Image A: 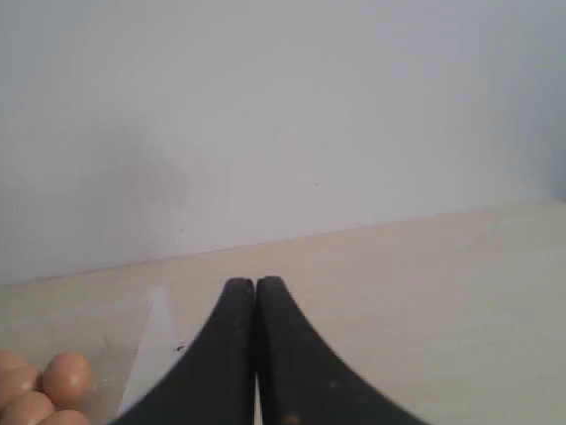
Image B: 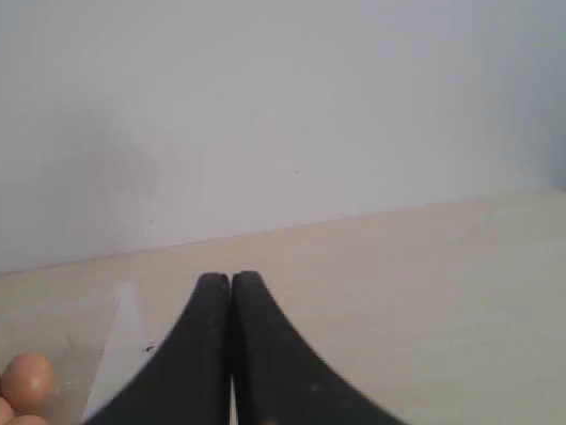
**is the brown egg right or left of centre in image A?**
left

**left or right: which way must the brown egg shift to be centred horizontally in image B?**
right

